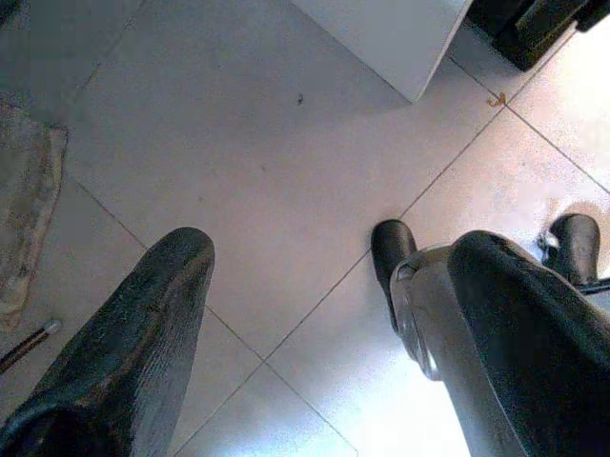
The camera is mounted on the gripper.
Which one is more distant from the lens: the surface at column 184, row 146 or the surface at column 181, row 328?
=> the surface at column 184, row 146
What's the camera depth reading for the surface at column 338, row 423? Don't use digits.
=> six hundred thirty-three millimetres
What distance separates the surface at column 185, row 248 from the camera? Don't use digits.
=> eighty-seven millimetres
